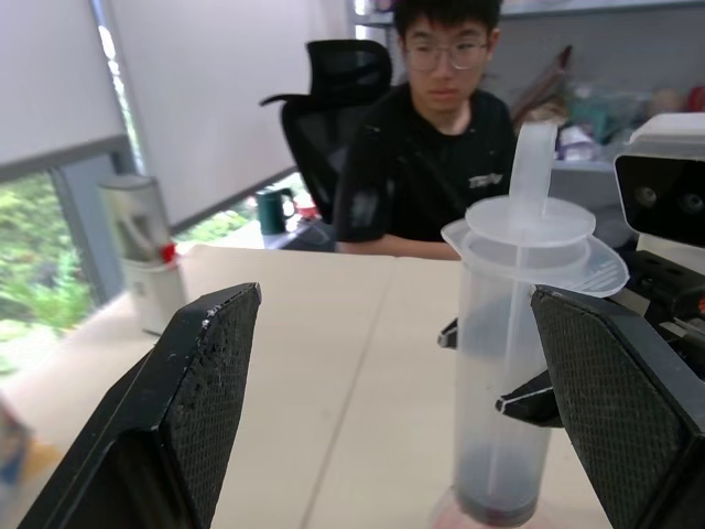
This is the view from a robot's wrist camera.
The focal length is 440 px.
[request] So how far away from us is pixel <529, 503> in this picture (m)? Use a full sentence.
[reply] Along the camera's viewing axis, pixel <529, 503> is 0.20 metres out.
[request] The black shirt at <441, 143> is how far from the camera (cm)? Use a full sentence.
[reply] Along the camera's viewing axis, the black shirt at <441, 143> is 89 centimetres out.
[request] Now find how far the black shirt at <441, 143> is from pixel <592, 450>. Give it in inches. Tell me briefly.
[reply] Straight-line distance, pixel <592, 450> to the black shirt at <441, 143>: 34 inches.
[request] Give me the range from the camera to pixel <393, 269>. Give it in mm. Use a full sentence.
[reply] Looking through the camera, pixel <393, 269> is about 689 millimetres away.
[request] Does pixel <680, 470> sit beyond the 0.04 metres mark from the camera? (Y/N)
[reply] Y.
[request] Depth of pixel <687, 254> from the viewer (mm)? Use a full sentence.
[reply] Along the camera's viewing axis, pixel <687, 254> is 173 millimetres out.
